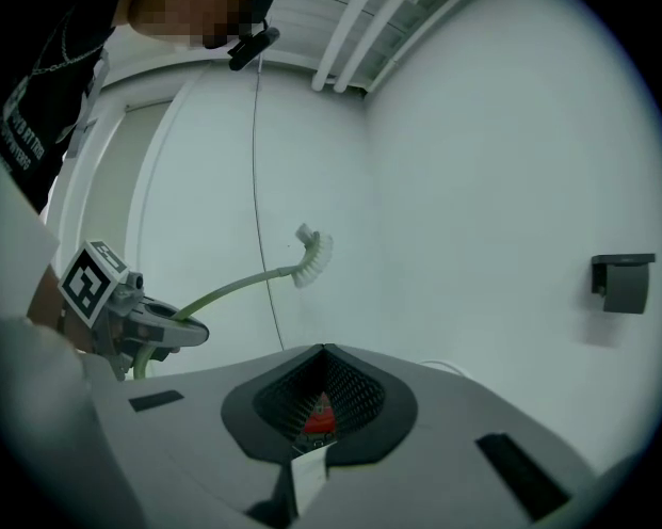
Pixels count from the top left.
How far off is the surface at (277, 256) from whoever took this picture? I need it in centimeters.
80.2 cm.
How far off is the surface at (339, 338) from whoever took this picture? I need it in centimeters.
90.6 cm.
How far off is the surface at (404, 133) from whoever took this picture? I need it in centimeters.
77.3 cm.
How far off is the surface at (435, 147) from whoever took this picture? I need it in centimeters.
62.4 cm.
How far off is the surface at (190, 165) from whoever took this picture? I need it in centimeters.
63.1 cm.
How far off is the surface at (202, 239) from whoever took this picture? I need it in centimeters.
66.9 cm.
